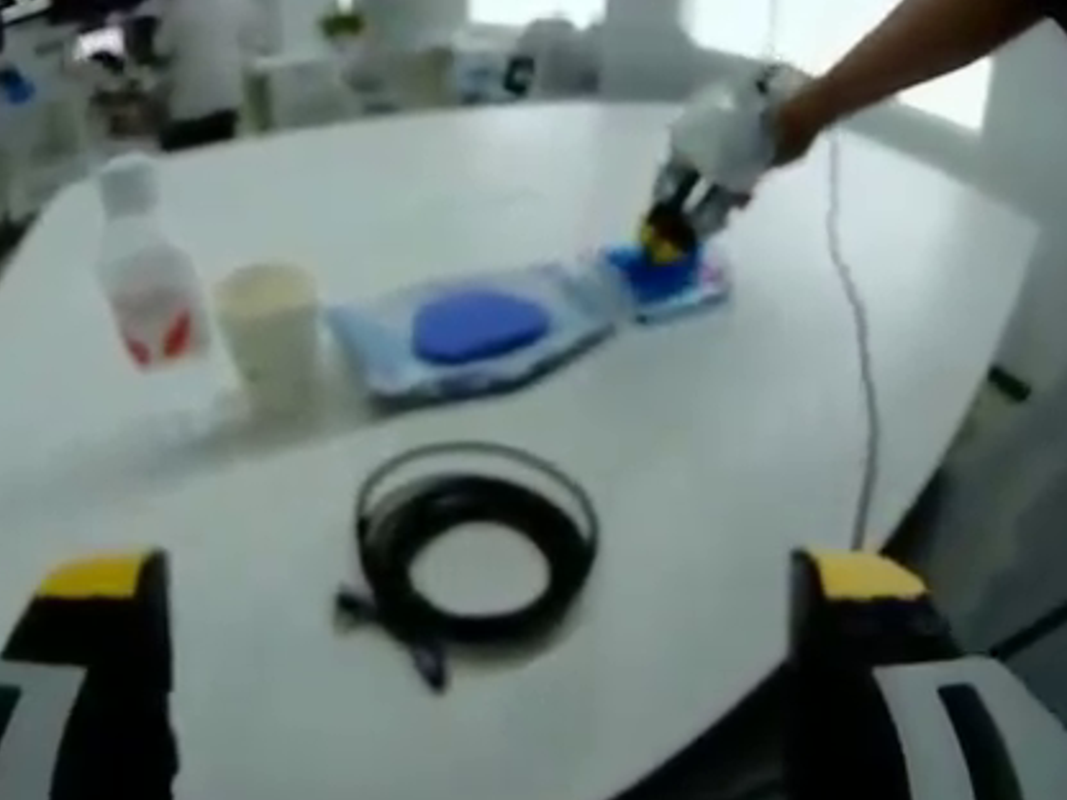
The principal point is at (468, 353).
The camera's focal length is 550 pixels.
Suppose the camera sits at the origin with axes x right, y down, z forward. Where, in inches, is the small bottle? -6.8, -1.0, 10.1
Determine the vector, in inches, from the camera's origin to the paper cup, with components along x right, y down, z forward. -4.8, -0.7, 12.0
